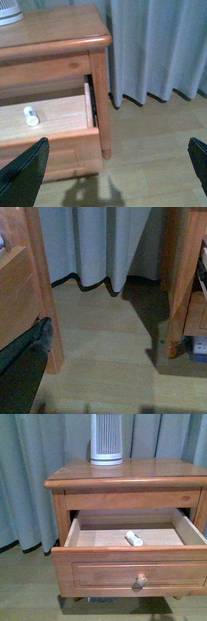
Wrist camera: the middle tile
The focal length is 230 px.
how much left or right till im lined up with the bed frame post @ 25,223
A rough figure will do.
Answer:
188 millimetres left.
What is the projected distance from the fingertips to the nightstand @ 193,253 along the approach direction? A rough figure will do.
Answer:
Roughly 397 millimetres.
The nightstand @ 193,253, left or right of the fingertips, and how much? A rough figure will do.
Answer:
149 millimetres right.
